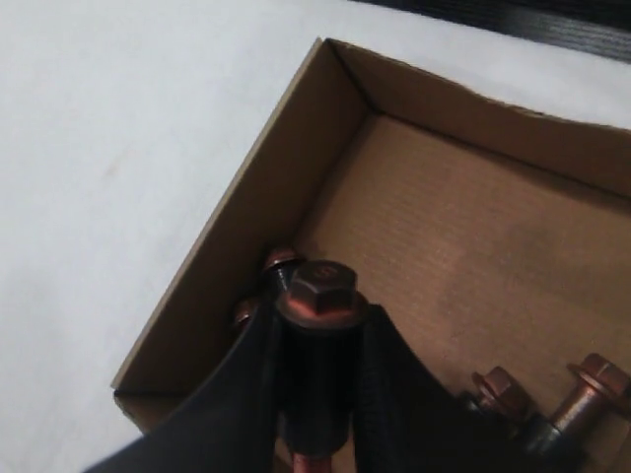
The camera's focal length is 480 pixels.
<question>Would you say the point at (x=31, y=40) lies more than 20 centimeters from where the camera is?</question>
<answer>Yes</answer>
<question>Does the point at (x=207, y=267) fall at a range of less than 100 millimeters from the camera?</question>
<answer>No</answer>
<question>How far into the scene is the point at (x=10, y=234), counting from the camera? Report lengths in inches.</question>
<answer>11.9</answer>
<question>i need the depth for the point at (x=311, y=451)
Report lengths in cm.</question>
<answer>11.3</answer>
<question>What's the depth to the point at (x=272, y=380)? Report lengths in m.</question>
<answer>0.083</answer>
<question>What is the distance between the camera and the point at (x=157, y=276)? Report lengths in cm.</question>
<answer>24.5</answer>
